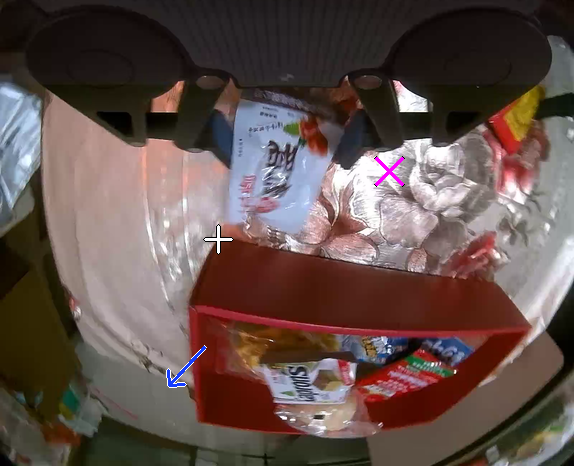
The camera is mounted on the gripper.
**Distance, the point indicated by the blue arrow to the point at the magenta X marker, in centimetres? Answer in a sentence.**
The distance is about 99.0 centimeters.

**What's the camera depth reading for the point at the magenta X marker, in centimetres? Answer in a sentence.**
The point at the magenta X marker sits about 16.6 centimeters away.

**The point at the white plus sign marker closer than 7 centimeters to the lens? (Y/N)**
N

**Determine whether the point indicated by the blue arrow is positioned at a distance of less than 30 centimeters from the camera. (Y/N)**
N

